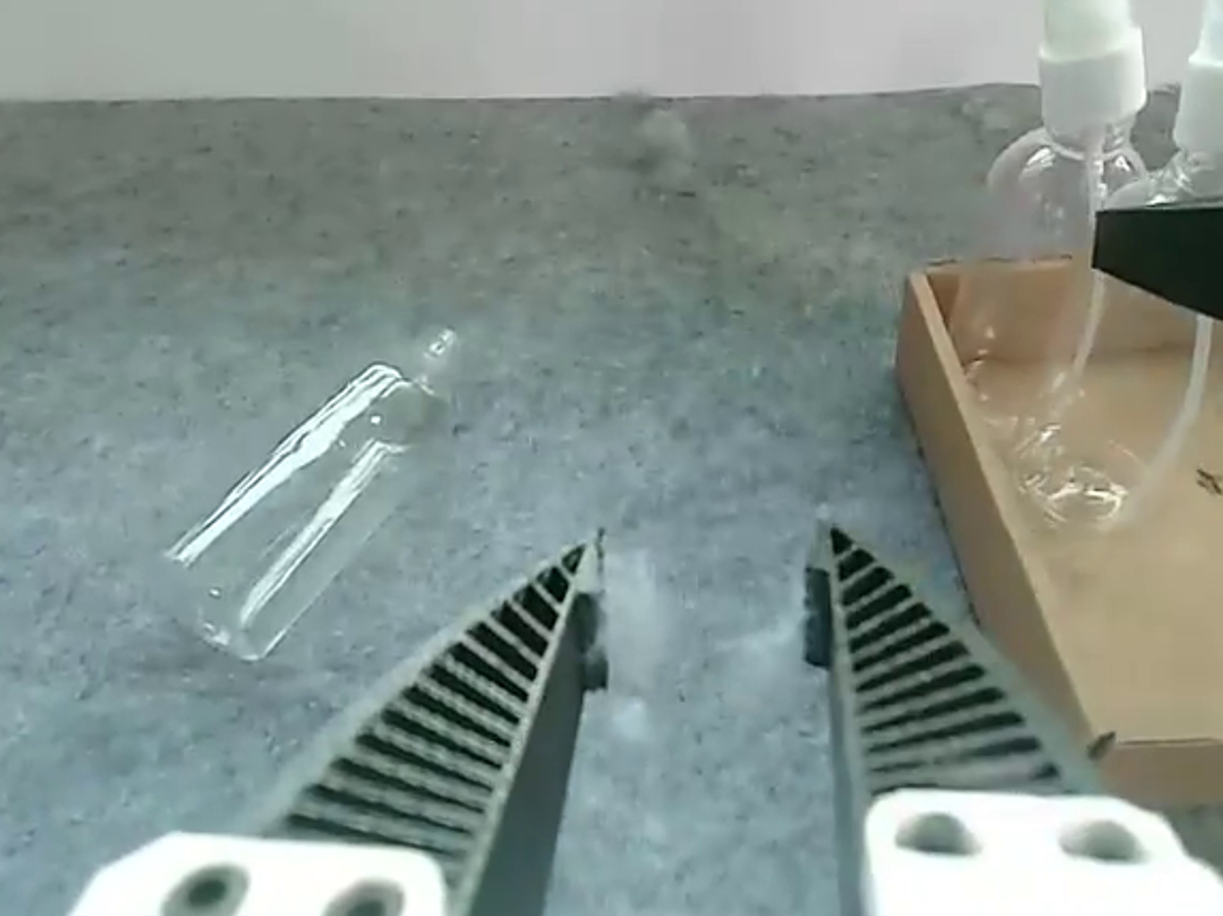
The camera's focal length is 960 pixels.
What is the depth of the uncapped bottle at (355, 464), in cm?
29.5
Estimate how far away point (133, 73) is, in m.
0.447
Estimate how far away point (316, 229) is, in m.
0.383
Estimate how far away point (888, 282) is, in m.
0.353
